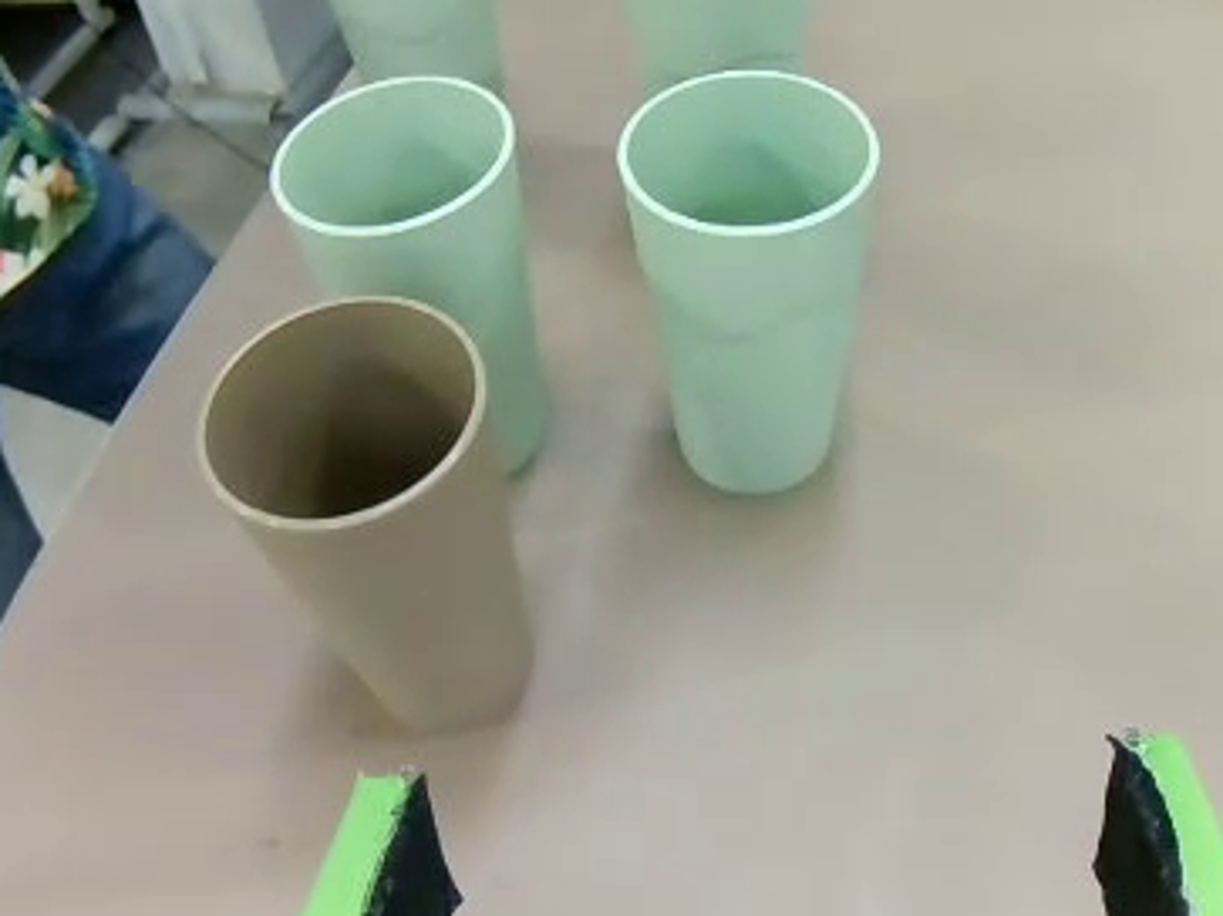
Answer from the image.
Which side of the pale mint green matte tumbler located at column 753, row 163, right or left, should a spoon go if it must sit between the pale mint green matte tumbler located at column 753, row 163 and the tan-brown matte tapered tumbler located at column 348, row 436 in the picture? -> Left
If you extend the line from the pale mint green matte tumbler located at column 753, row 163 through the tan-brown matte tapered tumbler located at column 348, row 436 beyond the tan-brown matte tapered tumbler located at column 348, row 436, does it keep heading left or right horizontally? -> Left
